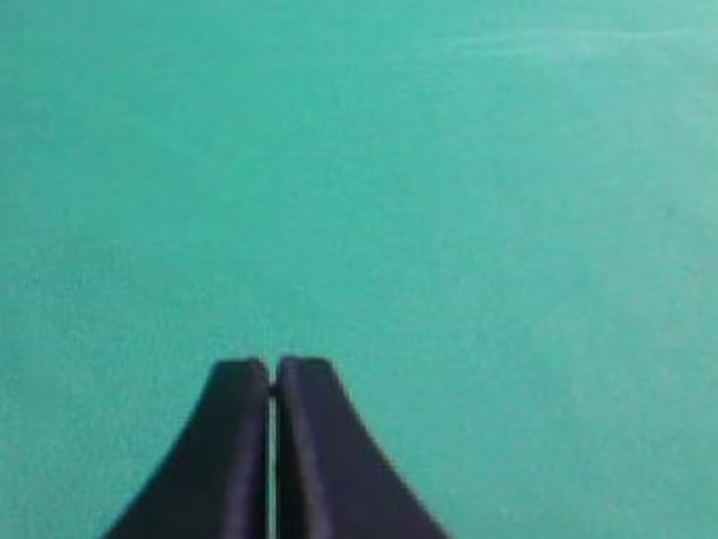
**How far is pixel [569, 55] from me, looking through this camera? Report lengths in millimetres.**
~388 mm

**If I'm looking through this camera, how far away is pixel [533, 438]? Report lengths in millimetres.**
~278 mm

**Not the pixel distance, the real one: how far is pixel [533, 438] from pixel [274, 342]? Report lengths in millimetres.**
~74 mm

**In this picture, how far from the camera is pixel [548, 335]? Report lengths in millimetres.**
~301 mm

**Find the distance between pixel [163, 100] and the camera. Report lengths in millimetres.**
~368 mm

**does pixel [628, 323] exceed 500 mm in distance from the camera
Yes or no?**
no

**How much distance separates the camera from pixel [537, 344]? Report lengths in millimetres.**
~298 mm

